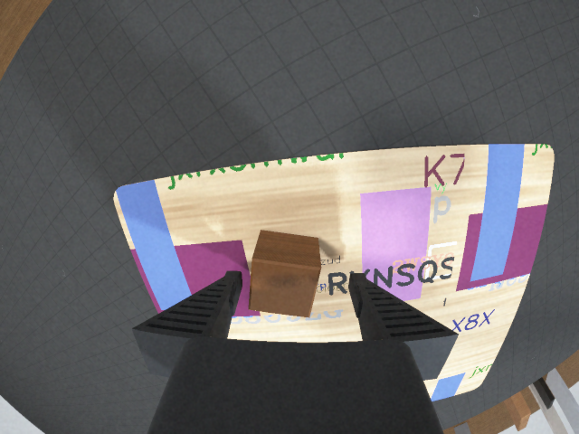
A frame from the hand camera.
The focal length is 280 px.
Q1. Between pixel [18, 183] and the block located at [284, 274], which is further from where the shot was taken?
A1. Pixel [18, 183] is further.

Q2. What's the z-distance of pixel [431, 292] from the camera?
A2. Its depth is about 18.4 cm.

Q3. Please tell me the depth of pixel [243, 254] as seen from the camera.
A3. About 17.7 cm from the camera.

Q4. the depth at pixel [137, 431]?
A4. Looks like 33.2 cm.

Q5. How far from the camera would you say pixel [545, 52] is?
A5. Roughly 11.2 cm.

